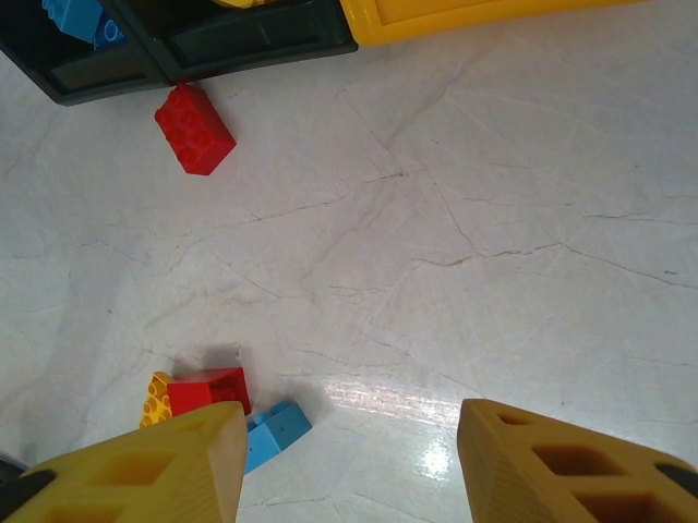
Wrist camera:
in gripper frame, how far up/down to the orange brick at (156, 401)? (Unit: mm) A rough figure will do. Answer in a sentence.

It's 149 mm down in the gripper's frame.

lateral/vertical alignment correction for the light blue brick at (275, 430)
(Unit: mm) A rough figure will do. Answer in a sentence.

Adjust 41 mm left and 120 mm down.

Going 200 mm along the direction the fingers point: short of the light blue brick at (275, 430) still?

No

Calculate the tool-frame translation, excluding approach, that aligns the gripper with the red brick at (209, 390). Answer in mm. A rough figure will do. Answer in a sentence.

The gripper should go 83 mm left and 112 mm down.

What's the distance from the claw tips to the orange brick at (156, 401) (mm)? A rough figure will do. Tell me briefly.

Close to 256 mm.

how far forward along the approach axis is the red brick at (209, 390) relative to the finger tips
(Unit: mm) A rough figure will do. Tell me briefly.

130 mm ahead.

